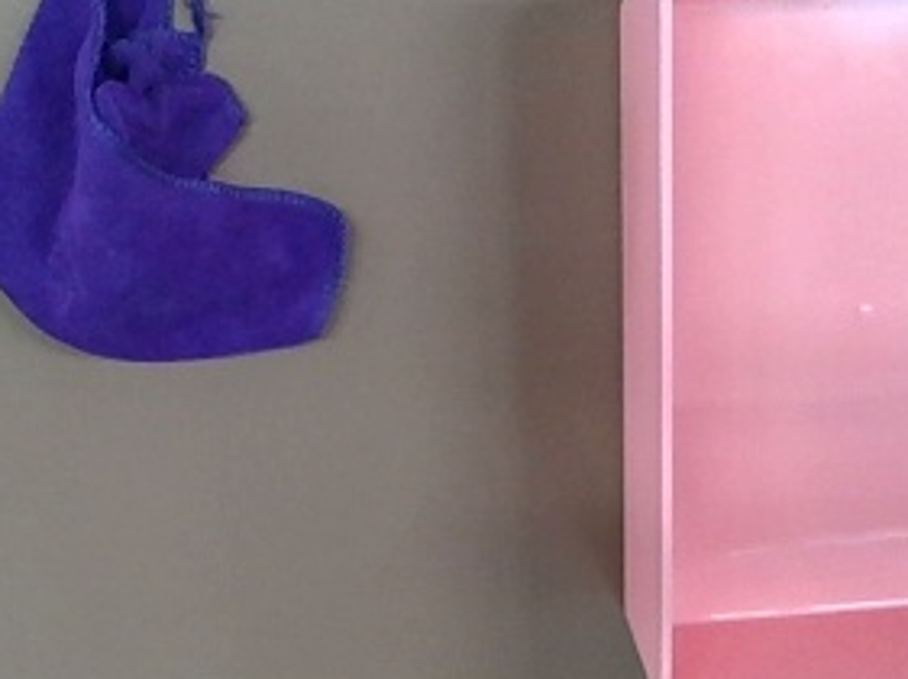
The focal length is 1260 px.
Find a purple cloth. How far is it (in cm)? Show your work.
Position in the image: (95, 211)
Opposite edges: (39, 6), (212, 356)
Span in pixels = √((212 - 39)² + (356 - 6)²) = 390 px
Real span ≈ 16.6 cm
Depth = focal length · real span / span in pixels = 1260 · 16.6 / 390 = 53.6 cm
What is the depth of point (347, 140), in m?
0.549
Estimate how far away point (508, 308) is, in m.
0.569
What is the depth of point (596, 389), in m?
0.579
